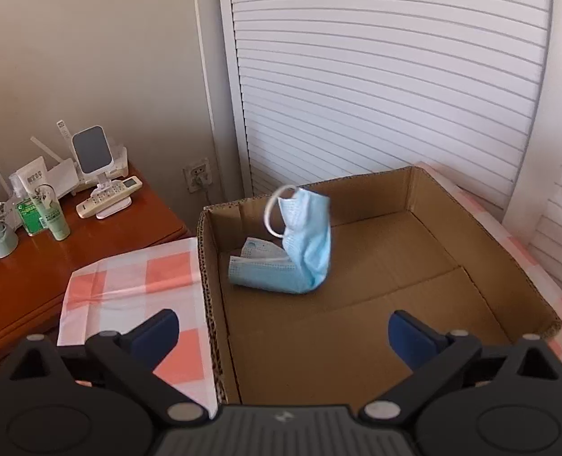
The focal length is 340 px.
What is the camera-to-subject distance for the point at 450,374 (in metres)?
0.069

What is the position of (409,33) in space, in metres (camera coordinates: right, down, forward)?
(0.191, -0.292, 0.415)

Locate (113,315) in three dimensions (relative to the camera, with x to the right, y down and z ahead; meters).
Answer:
(-0.181, 0.093, 0.321)

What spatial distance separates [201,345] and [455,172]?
438 millimetres

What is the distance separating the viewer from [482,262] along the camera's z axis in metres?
0.279

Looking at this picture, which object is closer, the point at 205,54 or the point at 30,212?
the point at 30,212

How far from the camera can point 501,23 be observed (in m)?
0.296

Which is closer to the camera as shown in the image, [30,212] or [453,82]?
[453,82]

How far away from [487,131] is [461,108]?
0.051m

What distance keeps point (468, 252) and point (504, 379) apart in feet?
0.903

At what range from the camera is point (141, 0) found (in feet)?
2.036

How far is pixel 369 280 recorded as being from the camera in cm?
32.3

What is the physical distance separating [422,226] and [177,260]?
29.4cm

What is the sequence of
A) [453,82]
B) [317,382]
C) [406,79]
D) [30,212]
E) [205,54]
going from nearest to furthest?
[317,382] < [453,82] < [406,79] < [30,212] < [205,54]

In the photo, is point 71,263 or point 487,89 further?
point 71,263

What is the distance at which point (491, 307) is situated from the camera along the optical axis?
10.60 inches

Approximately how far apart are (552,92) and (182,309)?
0.477 metres

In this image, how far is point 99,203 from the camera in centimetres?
54.9

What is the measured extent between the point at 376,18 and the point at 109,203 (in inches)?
22.14

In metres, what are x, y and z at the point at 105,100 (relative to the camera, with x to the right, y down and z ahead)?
(-0.430, -0.316, 0.699)

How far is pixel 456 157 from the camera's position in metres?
0.457

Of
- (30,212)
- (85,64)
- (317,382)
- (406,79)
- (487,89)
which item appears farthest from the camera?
(85,64)

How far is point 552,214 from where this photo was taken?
328mm
